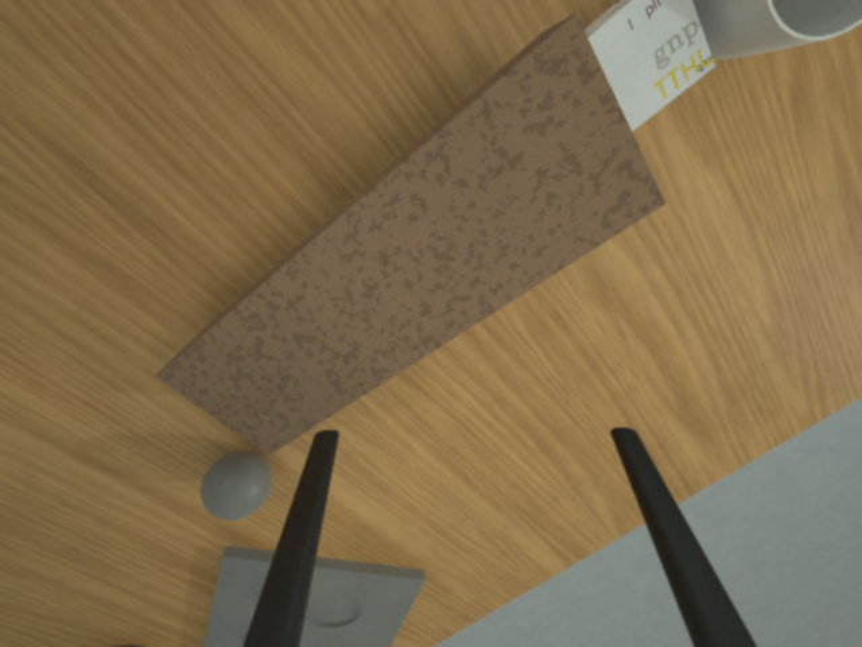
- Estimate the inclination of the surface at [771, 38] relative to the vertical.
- About 0 degrees.
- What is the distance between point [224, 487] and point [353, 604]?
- About 210 mm.
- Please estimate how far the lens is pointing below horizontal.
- About 64 degrees.
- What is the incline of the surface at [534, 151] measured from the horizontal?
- About 9 degrees.
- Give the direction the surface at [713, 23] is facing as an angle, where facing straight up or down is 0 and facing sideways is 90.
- About 88 degrees.
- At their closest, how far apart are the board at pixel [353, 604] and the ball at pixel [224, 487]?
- About 76 mm.
